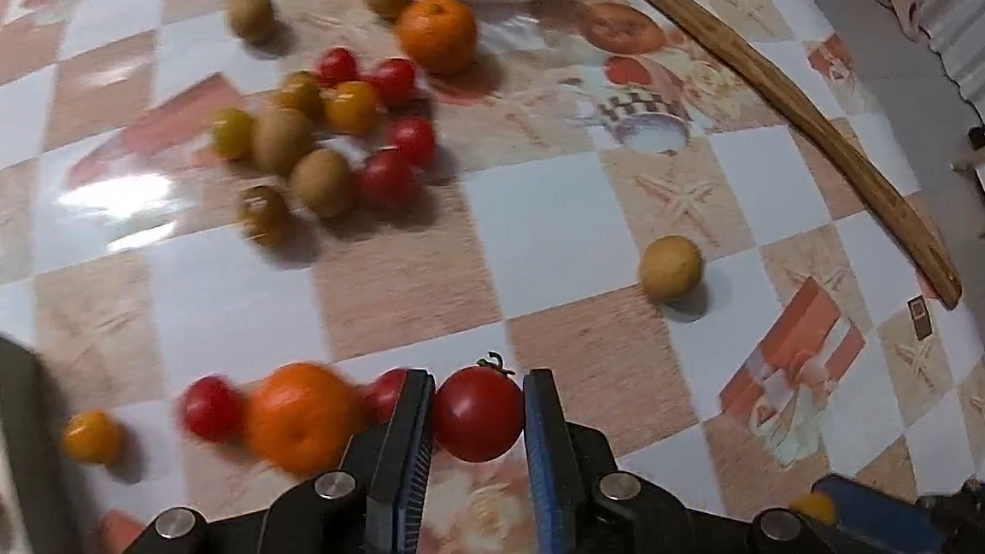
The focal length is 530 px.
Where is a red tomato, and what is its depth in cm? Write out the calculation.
Position in the image: (477, 412)
Edge pixels: (455, 372), (503, 455)
Apparent span = sqrt((503 - 455)**2 + (455 - 372)**2) = 96 px
Physical span ~ 2.2 cm
Depth = focal length * physical span / apparent span = 530 * 2.2 / 96 = 12.1 cm
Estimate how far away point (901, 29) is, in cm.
139.9
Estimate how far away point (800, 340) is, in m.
0.21
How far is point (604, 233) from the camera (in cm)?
21.6
